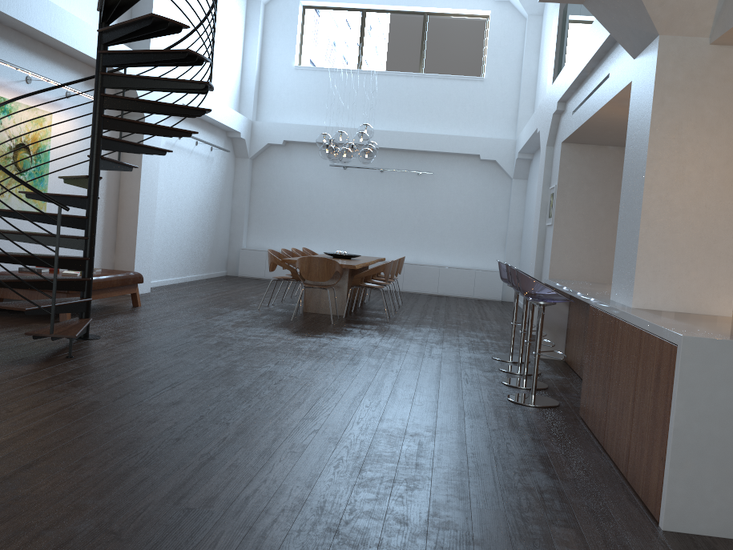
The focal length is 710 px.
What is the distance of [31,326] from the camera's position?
22.9 feet

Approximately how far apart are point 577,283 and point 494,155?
7976 mm

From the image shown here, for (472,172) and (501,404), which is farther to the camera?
(472,172)

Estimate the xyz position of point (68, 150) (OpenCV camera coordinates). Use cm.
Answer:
(-365, -152, 876)

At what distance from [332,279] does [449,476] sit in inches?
253

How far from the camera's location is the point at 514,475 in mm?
3681

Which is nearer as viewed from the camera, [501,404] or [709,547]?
[709,547]

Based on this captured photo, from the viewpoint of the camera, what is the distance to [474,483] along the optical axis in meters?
3.50

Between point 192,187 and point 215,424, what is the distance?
9429 mm

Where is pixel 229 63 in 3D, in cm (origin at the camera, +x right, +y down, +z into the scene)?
(-276, -427, 1432)

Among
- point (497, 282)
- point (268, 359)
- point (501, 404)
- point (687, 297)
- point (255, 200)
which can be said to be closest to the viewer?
point (687, 297)

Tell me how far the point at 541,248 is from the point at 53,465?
7388 millimetres

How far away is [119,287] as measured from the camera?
8.58 m

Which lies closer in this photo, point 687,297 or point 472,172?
point 687,297

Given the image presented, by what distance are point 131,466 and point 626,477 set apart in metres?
2.50

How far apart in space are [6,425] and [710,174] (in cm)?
428

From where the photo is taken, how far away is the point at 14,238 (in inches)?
251

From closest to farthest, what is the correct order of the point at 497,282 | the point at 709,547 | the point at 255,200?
1. the point at 709,547
2. the point at 497,282
3. the point at 255,200

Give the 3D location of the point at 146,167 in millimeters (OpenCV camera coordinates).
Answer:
(-3173, -1548, 10269)

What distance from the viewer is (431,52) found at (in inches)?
603

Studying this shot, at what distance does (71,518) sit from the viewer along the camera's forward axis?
2.76 metres

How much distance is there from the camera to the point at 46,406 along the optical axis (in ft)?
13.9

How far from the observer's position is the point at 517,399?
543 centimetres
